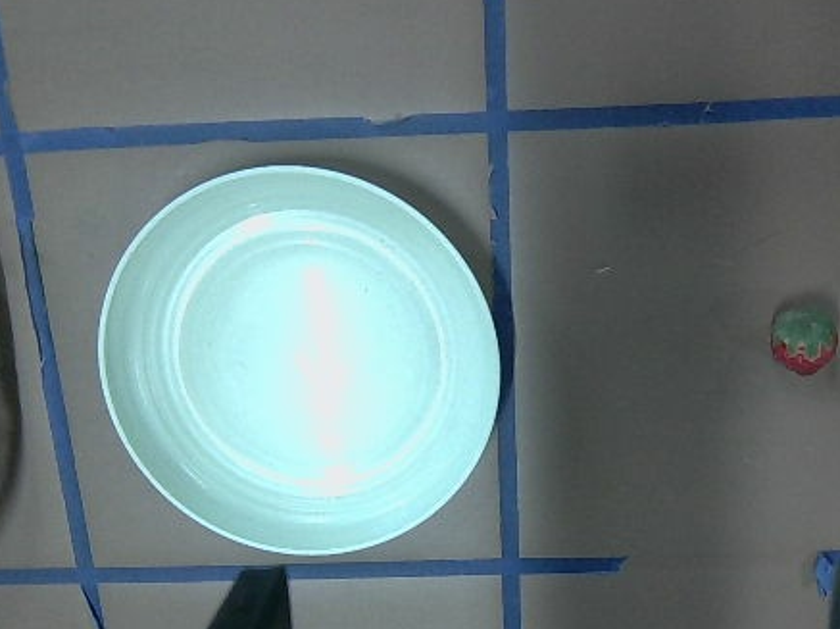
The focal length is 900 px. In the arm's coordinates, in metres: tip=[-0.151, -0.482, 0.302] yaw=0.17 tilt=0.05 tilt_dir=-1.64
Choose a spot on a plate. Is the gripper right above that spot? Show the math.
Plate: pixel (300, 354)
Where the gripper would land: (537, 293)
Offset right in the picture ~ -0.121 m
Offset up in the picture ~ -0.029 m
Picture right, in the arm's axes = (cos(yaw), sin(yaw)) = (cos(0.17), sin(0.17)) = (0.986, 0.169)
Picture up, in the arm's axes = (-sin(yaw), cos(yaw)) = (-0.169, 0.986)
Move = offset right * picture right + offset up * picture up = -0.121 * (0.986, 0.169) + (-0.029) * (-0.169, 0.986) = (-0.114, -0.049) m
Goal = tip + move = (-0.151, -0.482) + (-0.114, -0.049) = (-0.265, -0.531) m
Length of the move = sqrt((-0.114)**2 + (-0.049)**2) = 0.124 m
Lined up (within 0.02 m)? 0.124 >= 0.02, so no
